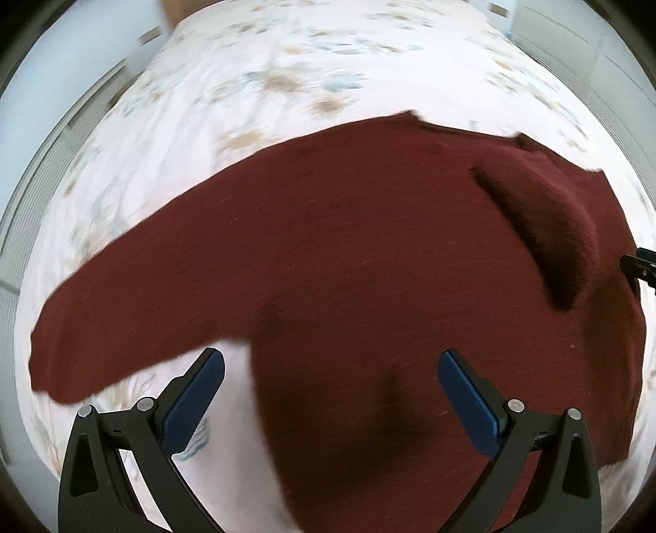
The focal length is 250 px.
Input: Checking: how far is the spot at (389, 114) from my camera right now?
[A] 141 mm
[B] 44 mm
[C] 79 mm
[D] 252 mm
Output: [D]
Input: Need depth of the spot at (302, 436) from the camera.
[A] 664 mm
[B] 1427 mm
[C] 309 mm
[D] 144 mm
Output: [D]
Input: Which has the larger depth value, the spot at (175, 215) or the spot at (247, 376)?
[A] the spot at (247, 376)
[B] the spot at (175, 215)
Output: [B]
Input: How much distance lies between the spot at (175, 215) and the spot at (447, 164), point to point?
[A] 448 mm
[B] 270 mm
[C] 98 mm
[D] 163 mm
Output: [B]
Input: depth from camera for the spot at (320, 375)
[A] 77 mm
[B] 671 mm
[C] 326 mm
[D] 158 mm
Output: [D]
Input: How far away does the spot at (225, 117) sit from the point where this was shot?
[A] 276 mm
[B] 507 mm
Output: [A]
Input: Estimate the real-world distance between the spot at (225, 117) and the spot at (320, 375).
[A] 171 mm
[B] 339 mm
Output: [B]
